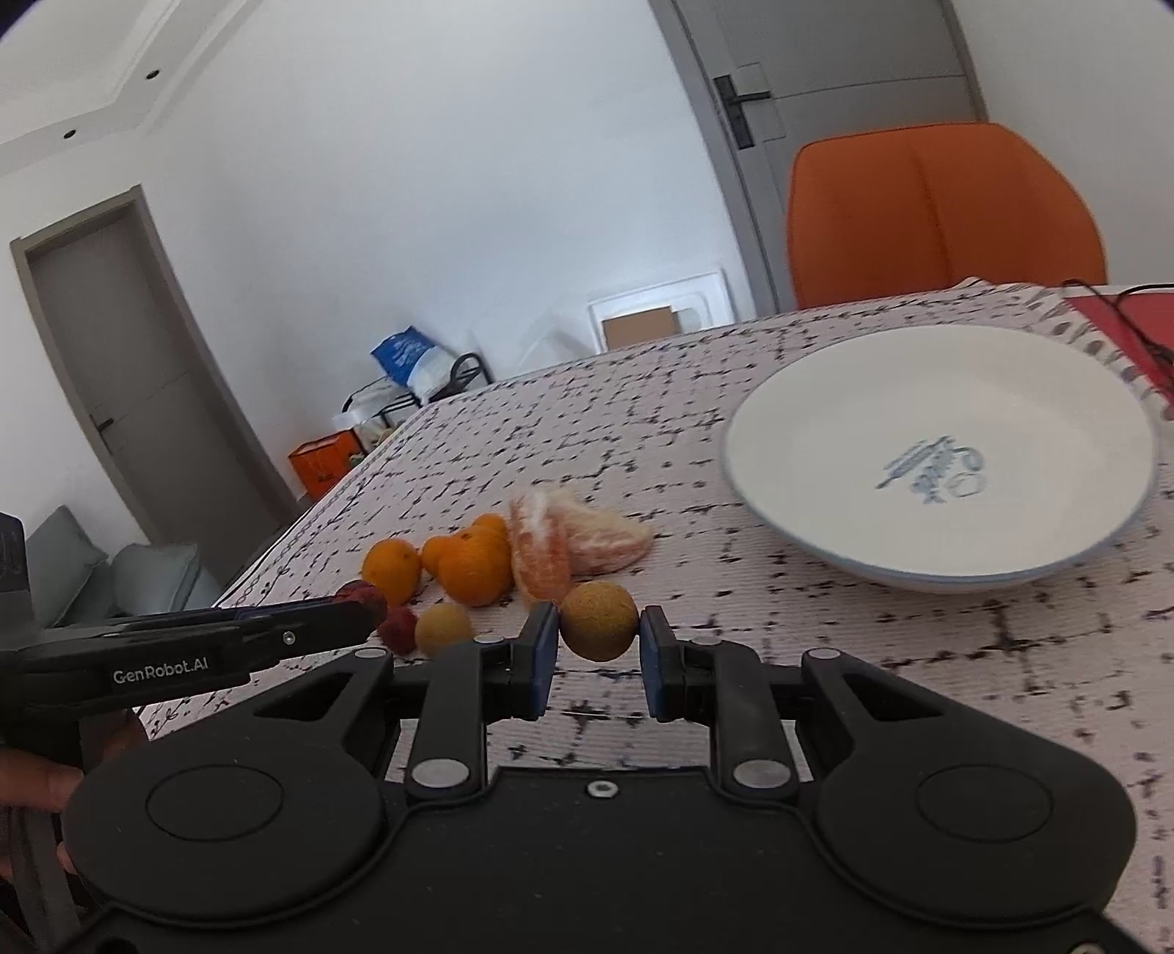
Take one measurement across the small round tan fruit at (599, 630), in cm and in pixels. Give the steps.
Actual size ≈ 2.0 cm
Opposite edges: (599, 580), (599, 662)
Size in pixels = 662 − 580 = 82 px
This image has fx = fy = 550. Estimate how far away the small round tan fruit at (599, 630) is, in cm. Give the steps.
Distance from the camera = focal length × actual size / size in pixels = 550 × 2.0 / 82 = 13.4 cm
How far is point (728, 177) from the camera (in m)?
1.42
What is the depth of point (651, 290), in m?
1.69
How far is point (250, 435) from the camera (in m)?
2.42
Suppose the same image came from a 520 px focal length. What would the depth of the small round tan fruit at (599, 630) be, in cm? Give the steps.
Distance from the camera = focal length × actual size / size in pixels = 520 × 2.0 / 82 = 12.7 cm
